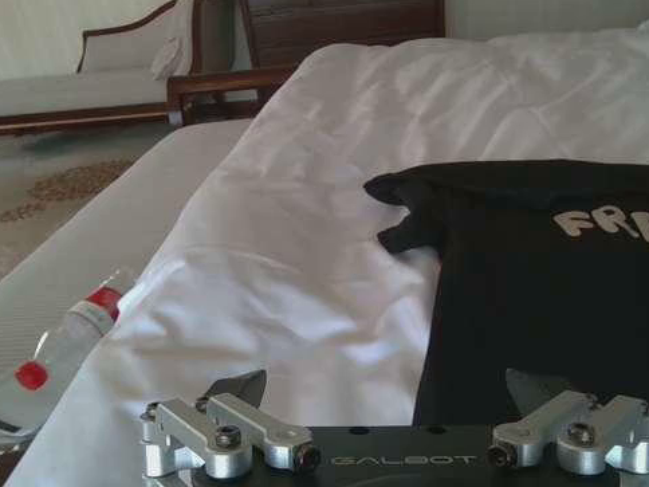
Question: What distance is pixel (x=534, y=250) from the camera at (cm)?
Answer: 45.5 cm

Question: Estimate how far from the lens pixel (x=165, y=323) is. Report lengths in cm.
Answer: 39.3 cm

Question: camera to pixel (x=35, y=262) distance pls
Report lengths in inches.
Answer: 39.4 in

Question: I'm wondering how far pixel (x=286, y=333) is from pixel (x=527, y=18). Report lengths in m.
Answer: 3.614 m

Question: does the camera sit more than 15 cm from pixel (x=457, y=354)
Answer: yep

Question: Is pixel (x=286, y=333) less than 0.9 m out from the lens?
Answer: yep

